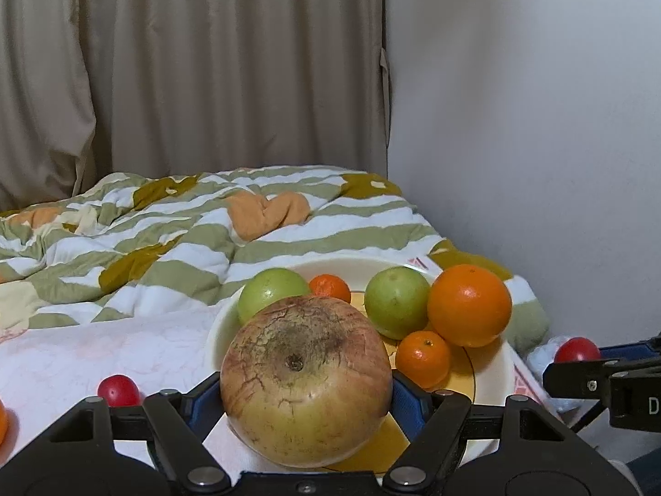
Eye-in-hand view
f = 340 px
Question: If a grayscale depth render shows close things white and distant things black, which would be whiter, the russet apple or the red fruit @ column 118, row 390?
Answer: The russet apple

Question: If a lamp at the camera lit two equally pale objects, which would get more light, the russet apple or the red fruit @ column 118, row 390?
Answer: The russet apple

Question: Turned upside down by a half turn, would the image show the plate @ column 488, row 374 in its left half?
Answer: Yes

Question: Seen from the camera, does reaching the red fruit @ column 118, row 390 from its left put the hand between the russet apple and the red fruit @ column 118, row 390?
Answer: No

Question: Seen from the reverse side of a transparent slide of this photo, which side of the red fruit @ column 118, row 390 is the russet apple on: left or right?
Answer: Left

